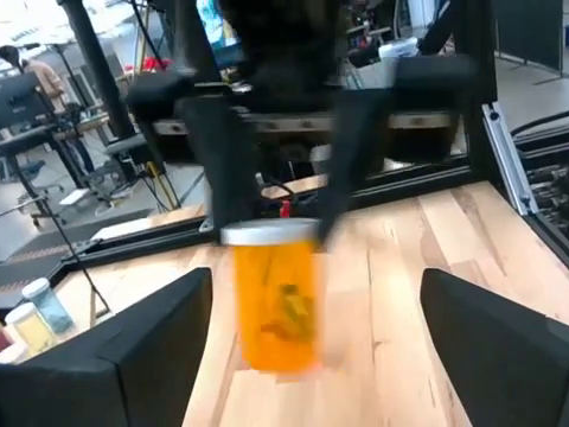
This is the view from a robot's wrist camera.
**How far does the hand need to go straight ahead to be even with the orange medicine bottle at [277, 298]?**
around 5.8 centimetres

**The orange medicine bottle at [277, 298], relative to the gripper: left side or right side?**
left

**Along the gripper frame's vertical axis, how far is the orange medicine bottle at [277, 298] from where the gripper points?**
4.1 centimetres down

